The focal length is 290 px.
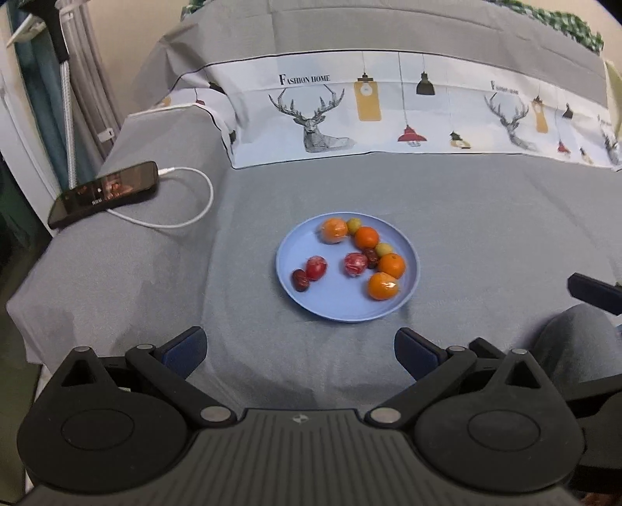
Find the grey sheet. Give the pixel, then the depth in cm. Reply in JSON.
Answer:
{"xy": [485, 217], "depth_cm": 46.5}

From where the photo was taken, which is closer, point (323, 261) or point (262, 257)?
point (323, 261)

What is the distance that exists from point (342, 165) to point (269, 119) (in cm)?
22.7

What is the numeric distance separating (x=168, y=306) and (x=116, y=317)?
0.07 meters

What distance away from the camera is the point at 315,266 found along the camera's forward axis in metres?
0.39

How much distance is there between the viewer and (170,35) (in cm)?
52.8

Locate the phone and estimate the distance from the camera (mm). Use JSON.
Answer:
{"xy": [103, 192], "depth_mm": 297}

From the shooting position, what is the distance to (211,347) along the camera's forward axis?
0.35 metres

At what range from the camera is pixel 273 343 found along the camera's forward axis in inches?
13.68

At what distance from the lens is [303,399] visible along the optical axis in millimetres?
305

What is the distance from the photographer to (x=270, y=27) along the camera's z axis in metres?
0.55

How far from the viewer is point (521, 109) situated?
0.62 m

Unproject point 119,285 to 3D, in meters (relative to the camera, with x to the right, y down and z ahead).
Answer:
(-0.180, 0.025, 0.243)

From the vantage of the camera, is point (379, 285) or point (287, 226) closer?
point (379, 285)

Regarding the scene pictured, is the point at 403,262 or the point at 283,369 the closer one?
the point at 283,369

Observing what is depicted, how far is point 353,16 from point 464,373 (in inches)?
31.42

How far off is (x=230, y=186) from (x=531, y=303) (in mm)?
591

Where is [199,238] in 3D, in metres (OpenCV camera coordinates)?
(-0.145, -0.030, 0.389)

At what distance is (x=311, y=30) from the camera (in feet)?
1.82
